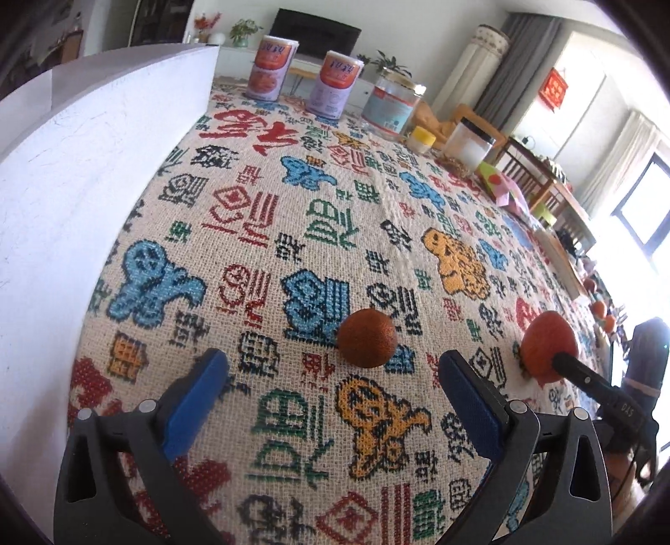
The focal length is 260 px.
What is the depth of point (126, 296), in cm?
11.0
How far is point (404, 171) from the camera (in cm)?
34.6
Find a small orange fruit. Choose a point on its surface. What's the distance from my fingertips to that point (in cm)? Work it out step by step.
Where the fingertips would meet: at (331, 345), depth ~ 13.1 cm
Small orange fruit: at (367, 337), depth ~ 12.2 cm
Ahead = object depth - fingertip depth = 12.2 - 13.1 = -0.9 cm
Right of the fingertips ~ 1.8 cm
Down from the fingertips ~ -0.6 cm
Distance = sqrt(ahead**2 + right**2 + down**2) = sqrt((-0.9)**2 + 1.8**2 + (-0.6)**2) = 2.1 cm
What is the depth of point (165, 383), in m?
0.096
